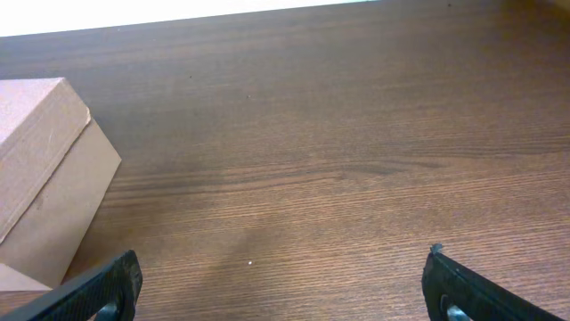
Input: Which object has the greater depth, the point at x=306, y=196 or the point at x=481, y=123?
Output: The point at x=481, y=123.
Input: Which object has the greater depth, the point at x=552, y=158 or the box located at x=44, y=179?
Output: The point at x=552, y=158.
Input: Which object has the greater depth, the point at x=451, y=59 or the point at x=38, y=174?
Output: The point at x=451, y=59.
